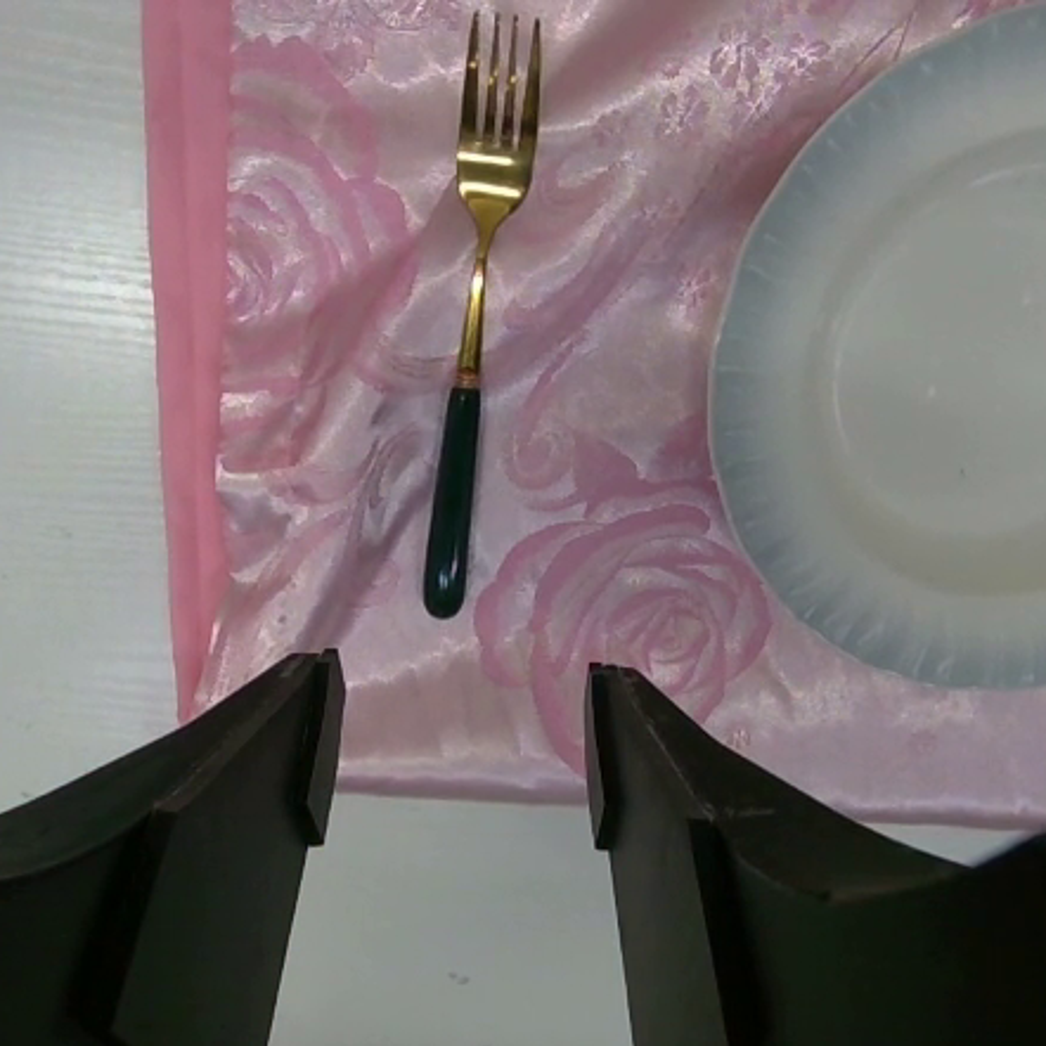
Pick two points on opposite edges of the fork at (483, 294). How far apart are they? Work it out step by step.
Actual span: about 17.5 cm
Edge pixels: (454, 613), (503, 78)
Span in the image = sqrt((503 - 454)^2 + (613 - 78)^2) = 537 px
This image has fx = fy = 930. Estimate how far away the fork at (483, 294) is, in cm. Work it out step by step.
Distance = focal length * actual span / span in the image = 930 * 17.5 / 537 = 30.3 cm
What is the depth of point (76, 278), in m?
0.302
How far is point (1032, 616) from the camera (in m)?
0.313
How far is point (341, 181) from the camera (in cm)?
29.3
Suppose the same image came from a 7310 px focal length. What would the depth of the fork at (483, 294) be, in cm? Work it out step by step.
Distance = focal length * actual span / span in the image = 7310 * 17.5 / 537 = 238.2 cm
